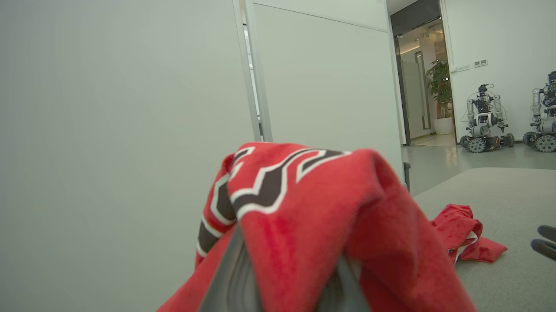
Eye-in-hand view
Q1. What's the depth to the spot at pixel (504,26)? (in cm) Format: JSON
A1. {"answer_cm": 271.8}

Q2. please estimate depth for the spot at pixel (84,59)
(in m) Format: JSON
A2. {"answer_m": 0.568}

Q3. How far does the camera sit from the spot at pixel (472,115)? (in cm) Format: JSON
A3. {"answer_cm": 309.5}

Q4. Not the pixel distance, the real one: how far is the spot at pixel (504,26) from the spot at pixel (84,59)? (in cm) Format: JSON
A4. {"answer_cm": 447.7}

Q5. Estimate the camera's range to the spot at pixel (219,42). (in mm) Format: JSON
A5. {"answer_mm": 779}

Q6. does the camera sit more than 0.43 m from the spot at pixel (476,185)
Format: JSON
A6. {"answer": true}

